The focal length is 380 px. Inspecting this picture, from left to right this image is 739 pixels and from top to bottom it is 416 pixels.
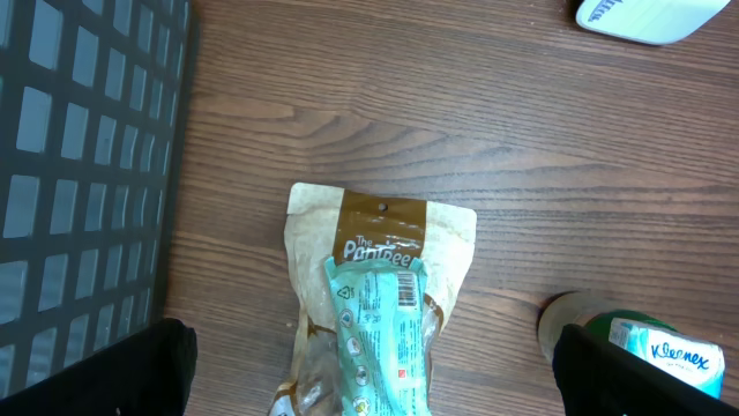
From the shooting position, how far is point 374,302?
0.866 feet

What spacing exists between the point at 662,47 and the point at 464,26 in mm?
167

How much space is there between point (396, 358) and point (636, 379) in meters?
0.212

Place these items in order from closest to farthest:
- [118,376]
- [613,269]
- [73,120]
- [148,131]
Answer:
[118,376] → [73,120] → [148,131] → [613,269]

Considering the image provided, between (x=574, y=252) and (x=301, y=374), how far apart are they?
24.2 cm

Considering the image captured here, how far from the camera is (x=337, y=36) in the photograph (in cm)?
31.8

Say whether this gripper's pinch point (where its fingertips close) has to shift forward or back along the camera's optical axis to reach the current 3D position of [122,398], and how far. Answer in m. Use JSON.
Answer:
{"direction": "back", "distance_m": 0.023}

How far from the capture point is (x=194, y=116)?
0.319 m

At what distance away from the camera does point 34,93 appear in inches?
5.94

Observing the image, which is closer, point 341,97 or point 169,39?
point 169,39

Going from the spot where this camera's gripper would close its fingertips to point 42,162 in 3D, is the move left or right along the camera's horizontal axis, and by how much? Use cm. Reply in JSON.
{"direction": "left", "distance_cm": 14.0}

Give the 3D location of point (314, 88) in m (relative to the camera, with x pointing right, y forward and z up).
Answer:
(-0.048, 0.318, 0.102)

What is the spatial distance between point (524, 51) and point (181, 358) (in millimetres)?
331

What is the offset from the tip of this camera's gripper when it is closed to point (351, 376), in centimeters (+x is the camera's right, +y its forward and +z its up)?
(-1.2, 14.9, -7.5)

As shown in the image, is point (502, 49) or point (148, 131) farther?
point (502, 49)

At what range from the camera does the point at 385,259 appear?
0.284 meters

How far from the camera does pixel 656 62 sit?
31.2cm

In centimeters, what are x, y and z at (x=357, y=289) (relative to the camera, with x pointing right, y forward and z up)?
(-0.9, 25.9, -5.5)

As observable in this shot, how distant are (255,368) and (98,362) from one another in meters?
0.272

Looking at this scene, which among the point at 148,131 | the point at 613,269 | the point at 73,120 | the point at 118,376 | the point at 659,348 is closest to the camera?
the point at 118,376

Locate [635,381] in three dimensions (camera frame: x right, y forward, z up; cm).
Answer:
(4.8, 6.8, -3.2)

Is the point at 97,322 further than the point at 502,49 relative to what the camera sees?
No

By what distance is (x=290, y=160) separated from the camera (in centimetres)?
31.7

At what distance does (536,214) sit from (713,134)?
0.532ft

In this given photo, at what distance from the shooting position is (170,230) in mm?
309

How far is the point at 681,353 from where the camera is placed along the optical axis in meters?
0.201

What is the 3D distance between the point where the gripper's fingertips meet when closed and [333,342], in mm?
182
